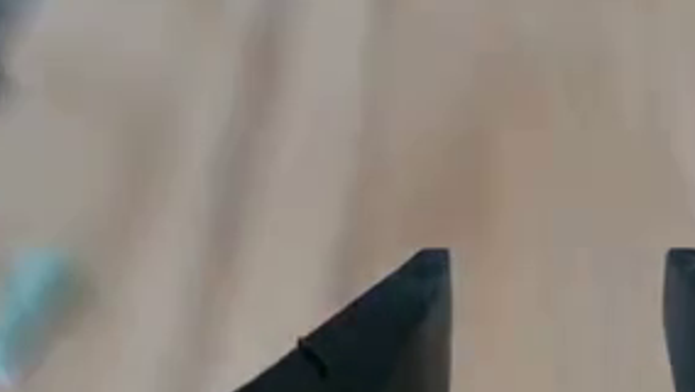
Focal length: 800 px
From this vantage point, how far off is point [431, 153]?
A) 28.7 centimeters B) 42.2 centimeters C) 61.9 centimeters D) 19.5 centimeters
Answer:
A
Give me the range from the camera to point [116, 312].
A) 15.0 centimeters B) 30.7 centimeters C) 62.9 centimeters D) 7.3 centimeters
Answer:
B
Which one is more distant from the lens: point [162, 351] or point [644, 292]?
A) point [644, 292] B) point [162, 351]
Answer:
B
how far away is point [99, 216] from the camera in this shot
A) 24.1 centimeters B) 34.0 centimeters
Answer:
B
